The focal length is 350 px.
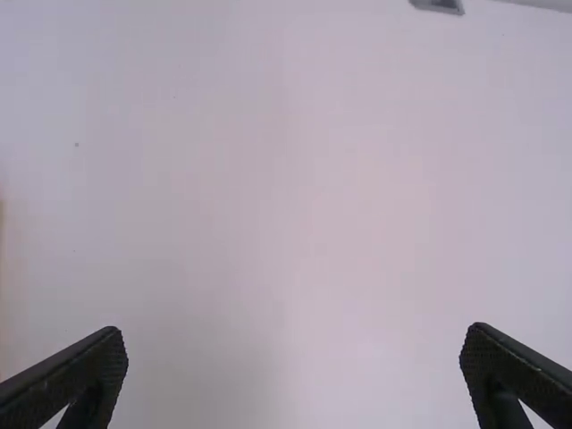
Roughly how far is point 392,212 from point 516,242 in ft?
0.38

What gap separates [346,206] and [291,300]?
3.13 inches

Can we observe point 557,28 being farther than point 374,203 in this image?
Yes

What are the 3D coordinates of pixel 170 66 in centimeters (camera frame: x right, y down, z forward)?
(-9.0, -11.0, 25.1)

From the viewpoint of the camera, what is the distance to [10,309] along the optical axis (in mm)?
180

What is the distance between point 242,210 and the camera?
233 mm

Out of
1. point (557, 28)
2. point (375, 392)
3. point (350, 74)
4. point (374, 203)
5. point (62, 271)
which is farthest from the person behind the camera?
point (557, 28)

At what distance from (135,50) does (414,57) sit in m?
0.24

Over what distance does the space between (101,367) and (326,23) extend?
0.32 meters

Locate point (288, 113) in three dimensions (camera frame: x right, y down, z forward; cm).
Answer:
(-0.4, -8.0, 26.7)

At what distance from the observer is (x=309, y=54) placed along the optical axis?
29.2cm

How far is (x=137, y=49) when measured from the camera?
24.8cm

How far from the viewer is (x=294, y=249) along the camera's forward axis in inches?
9.21

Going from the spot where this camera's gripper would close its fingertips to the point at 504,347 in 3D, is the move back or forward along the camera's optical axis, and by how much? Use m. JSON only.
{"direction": "back", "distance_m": 0.018}

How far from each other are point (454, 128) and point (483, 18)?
165 millimetres

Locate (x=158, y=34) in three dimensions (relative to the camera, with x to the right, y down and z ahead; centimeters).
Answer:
(-10.1, -13.7, 25.7)

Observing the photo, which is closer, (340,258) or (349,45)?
(340,258)

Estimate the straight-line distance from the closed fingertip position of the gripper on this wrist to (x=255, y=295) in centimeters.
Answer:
12.6

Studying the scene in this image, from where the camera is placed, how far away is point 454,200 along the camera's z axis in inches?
11.23

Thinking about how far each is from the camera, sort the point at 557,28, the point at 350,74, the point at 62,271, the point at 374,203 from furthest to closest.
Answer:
1. the point at 557,28
2. the point at 350,74
3. the point at 374,203
4. the point at 62,271

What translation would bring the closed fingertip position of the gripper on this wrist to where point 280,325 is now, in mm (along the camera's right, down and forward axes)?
(-9, 32, 121)

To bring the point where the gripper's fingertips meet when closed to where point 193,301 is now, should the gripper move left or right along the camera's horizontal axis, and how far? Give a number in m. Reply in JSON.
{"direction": "left", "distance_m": 0.060}

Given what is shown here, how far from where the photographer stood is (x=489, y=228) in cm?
28.7

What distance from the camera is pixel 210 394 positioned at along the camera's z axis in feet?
0.64

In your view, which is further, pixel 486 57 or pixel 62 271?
pixel 486 57

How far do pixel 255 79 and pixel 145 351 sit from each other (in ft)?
0.67

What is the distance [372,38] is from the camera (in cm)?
31.9
